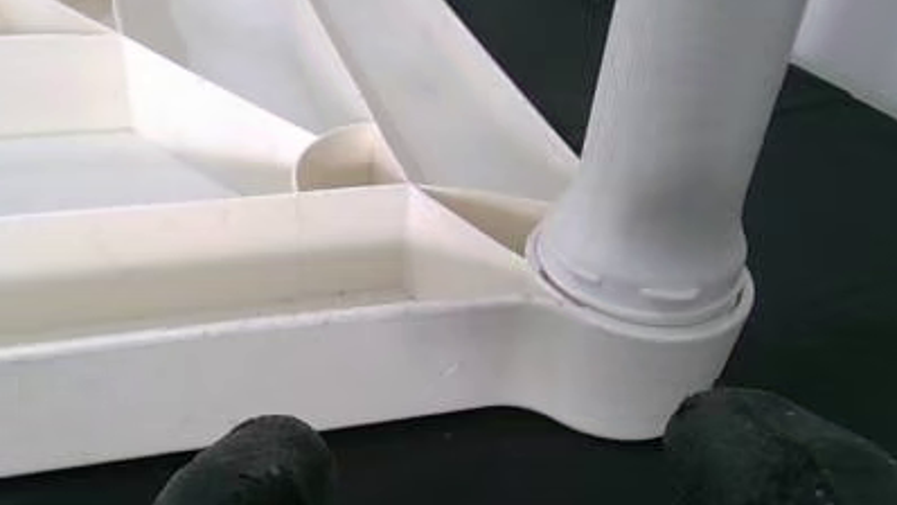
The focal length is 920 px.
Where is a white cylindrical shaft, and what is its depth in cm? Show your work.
Position in the image: (641, 242)
Opposite edges: (597, 86), (765, 129)
Span in the image = sqrt((765 - 597)^2 + (129 - 86)^2) = 173 px
True span: about 3.6 cm
Depth = focal length * true span / span in the image = 920 * 3.6 / 173 = 19.1 cm
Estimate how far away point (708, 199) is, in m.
0.197
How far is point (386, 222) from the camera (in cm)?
23.1
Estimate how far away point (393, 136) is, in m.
0.303
